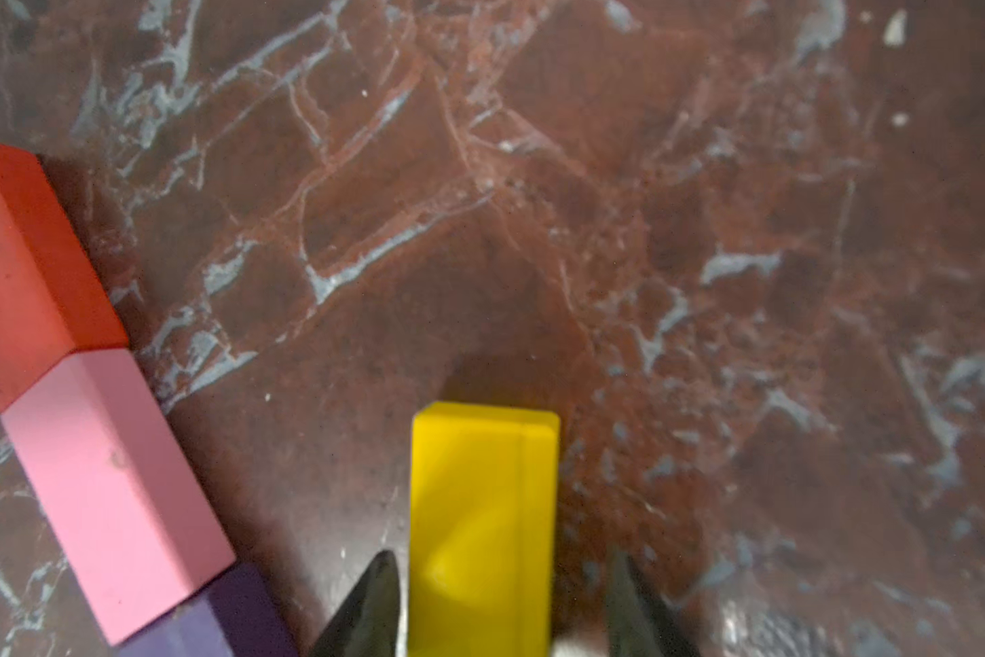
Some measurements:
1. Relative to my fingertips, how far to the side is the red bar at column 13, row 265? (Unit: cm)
The lateral shift required before the jaws line up with the red bar at column 13, row 265 is 11.9 cm left.
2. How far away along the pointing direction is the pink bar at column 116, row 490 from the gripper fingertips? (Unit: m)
The approach depth from the fingertips to the pink bar at column 116, row 490 is about 0.015 m.
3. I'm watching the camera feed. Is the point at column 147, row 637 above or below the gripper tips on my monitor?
In the shot, the point at column 147, row 637 is below the gripper tips.
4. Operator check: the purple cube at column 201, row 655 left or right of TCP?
The purple cube at column 201, row 655 lies to the gripper's left.
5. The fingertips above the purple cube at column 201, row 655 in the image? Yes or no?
Yes.
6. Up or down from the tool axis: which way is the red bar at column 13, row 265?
For pointing at the red bar at column 13, row 265, the required vertical shift in the gripper's own frame is up.
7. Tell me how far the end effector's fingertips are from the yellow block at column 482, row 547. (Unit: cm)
The distance from the fingertips to the yellow block at column 482, row 547 is 1.0 cm.
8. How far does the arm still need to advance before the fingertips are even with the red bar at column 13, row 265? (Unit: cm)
Along where the gripper points, the separation between its tips and the red bar at column 13, row 265 is 4.0 cm.
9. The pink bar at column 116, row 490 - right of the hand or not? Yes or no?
No
